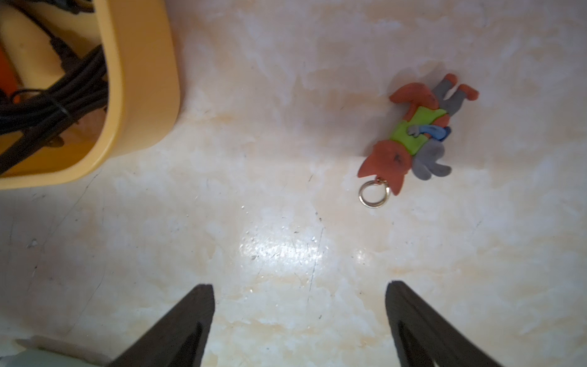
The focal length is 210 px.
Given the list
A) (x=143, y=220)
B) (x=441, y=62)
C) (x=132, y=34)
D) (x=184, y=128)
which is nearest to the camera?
(x=132, y=34)

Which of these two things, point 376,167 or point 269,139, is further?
point 269,139

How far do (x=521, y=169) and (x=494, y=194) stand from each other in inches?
0.92

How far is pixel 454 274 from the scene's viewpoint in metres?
0.17

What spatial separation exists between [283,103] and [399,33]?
88 millimetres

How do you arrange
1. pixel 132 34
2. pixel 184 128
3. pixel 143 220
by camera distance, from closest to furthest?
pixel 132 34 → pixel 184 128 → pixel 143 220

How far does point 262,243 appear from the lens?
18.1 centimetres

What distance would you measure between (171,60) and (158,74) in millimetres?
21

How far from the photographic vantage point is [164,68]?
0.429ft

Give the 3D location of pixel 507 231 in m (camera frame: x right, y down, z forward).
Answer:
(0.168, 0.035, 0.162)

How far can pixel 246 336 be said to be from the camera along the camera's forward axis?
0.675 ft

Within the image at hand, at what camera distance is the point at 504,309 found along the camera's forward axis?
0.18m

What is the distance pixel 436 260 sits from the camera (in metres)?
0.17

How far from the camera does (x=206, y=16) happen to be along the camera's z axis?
143mm

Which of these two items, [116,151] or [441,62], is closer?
[116,151]

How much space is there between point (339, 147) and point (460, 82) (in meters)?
0.09

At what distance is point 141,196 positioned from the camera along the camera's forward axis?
0.588 ft

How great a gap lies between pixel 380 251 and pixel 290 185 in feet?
0.30

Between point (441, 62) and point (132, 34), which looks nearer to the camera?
point (132, 34)

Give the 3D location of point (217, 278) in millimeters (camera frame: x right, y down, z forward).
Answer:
(-69, 81, 193)

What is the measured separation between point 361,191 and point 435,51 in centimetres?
10.1

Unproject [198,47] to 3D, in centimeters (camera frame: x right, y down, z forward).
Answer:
(-6.7, -9.0, 14.8)

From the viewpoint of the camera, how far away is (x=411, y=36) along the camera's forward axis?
0.14 meters
